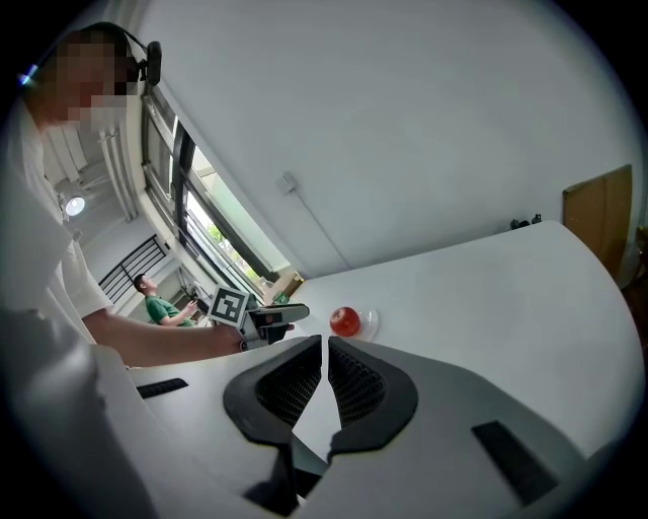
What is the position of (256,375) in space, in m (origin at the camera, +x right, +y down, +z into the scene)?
(-0.029, 0.050, 0.054)

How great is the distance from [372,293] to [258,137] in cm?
82.8

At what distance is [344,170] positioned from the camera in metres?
0.539

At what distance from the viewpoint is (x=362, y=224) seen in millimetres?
645

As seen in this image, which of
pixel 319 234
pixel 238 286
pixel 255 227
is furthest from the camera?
pixel 238 286

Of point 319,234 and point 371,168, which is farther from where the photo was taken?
point 319,234

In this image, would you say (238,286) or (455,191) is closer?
(455,191)

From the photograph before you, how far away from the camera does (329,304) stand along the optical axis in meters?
0.584

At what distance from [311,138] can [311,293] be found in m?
0.695

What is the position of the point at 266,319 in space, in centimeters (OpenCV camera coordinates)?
(-11.1, 11.5, 27.2)

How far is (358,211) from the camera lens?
2.024 feet

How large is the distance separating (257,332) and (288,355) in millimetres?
211

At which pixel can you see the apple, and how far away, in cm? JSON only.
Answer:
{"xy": [344, 320], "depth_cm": 37.3}

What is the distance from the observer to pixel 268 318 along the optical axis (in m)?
0.274

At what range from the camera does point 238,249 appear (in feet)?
5.337

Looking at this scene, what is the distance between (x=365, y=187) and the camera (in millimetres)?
545

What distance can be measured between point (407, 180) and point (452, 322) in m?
0.460

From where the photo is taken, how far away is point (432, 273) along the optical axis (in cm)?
37.6
